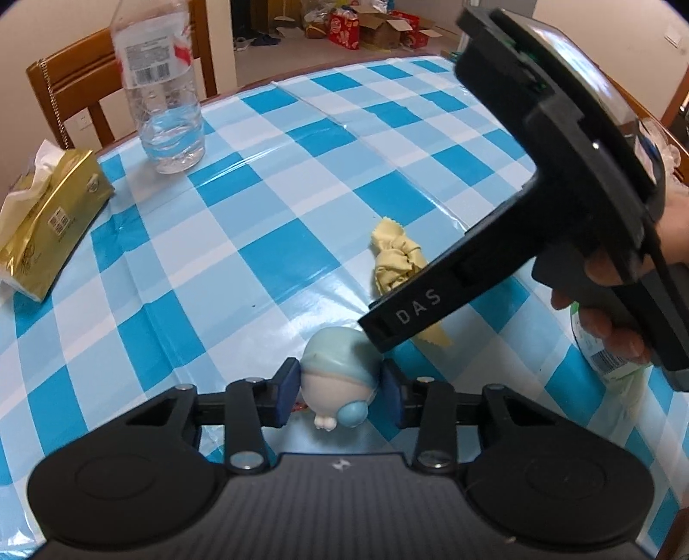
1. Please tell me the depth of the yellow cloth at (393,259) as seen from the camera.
Roughly 0.214 metres.
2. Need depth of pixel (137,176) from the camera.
Estimated at 0.271 metres.
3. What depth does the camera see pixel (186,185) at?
It's roughly 0.267 metres from the lens.
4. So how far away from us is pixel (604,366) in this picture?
0.194 metres from the camera.
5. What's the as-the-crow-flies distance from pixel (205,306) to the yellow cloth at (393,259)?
roughly 0.134 metres
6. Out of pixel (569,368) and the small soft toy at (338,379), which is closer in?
Closer: the small soft toy at (338,379)
